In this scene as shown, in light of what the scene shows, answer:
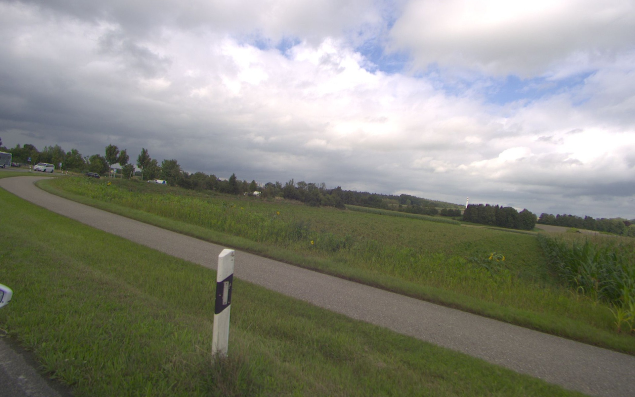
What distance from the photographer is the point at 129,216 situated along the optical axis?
1438 cm

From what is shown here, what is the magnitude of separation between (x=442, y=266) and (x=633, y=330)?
3982 millimetres

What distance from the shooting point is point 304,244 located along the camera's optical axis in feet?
36.3

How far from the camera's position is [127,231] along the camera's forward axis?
1039 centimetres

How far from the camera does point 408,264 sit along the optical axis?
9739 millimetres

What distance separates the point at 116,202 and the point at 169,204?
4225 mm

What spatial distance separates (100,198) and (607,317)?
77.7 feet

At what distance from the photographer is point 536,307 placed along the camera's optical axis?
7041mm

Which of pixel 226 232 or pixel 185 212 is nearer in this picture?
pixel 226 232

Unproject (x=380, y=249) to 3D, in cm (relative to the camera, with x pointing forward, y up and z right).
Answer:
(1052, -130, 198)

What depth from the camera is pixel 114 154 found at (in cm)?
6695

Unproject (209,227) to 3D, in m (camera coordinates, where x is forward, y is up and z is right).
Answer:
(12.83, -0.77, -4.30)

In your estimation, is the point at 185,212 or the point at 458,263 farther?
the point at 185,212

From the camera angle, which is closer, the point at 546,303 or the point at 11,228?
the point at 546,303

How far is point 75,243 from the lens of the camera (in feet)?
23.7

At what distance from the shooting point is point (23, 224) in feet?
28.7

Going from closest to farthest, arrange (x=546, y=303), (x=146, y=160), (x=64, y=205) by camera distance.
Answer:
(x=546, y=303) → (x=64, y=205) → (x=146, y=160)

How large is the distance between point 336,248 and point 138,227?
7.18 metres

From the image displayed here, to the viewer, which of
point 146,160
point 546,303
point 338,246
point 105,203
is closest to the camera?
point 546,303

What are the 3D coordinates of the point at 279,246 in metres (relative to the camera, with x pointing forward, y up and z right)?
(11.24, -1.29, -1.34)

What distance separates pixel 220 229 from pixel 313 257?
15.4 ft

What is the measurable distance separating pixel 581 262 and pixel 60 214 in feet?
60.5

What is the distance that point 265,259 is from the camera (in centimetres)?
906
